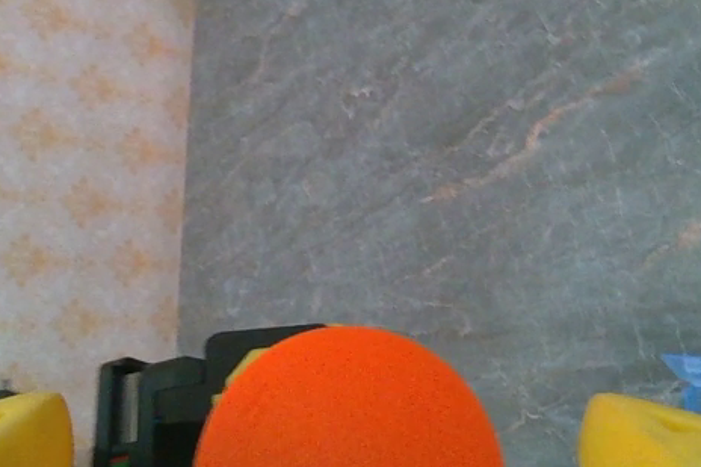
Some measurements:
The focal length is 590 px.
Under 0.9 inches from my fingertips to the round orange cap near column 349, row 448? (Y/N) Y
